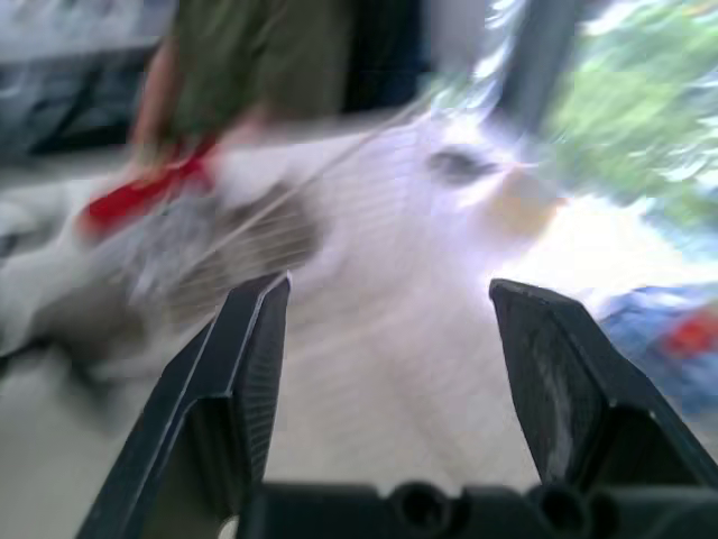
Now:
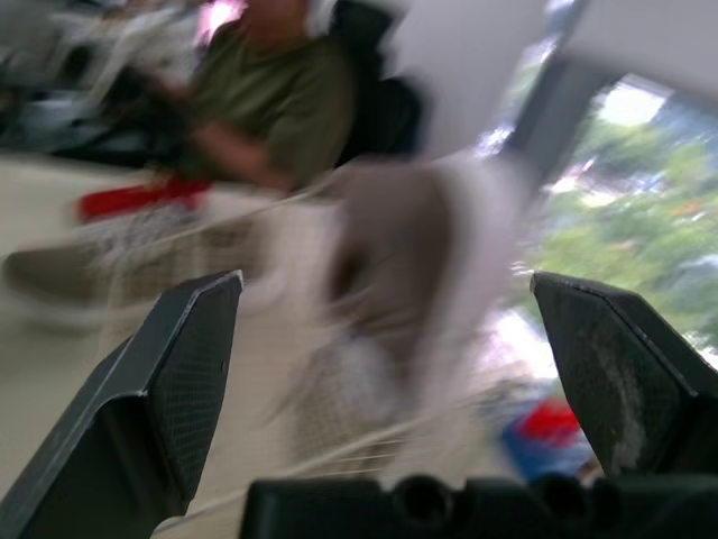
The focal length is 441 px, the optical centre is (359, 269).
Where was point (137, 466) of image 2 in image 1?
on the gripper
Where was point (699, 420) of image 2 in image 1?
on the gripper
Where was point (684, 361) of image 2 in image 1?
on the gripper
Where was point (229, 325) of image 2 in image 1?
on the gripper
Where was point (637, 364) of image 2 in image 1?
on the gripper
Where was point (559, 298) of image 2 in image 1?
on the gripper
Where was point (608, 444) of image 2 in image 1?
on the gripper
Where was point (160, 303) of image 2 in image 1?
on the gripper
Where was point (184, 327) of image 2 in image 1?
on the gripper
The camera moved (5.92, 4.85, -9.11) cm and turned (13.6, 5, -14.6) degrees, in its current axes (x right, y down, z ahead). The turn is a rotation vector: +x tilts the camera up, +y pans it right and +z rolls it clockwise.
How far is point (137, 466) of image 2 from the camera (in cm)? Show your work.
In image 1: it moves with the camera, so can't triangulate
Estimated depth ≈ 6.3 cm
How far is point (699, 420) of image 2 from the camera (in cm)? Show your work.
In image 1: it moves with the camera, so can't triangulate
Estimated depth ≈ 6.0 cm
